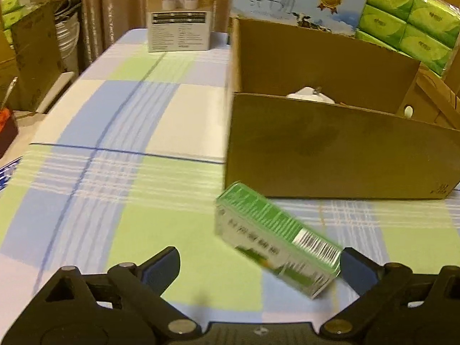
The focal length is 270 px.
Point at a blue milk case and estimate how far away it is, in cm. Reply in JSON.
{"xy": [296, 1], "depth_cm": 44.9}
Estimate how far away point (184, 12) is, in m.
0.432
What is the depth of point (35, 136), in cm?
29.2
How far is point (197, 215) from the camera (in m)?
0.269
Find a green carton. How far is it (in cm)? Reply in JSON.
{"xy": [279, 241], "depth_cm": 20.3}
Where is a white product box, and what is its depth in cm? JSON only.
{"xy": [180, 11], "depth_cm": 42.8}
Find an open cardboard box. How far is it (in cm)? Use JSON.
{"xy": [339, 151], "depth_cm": 24.5}
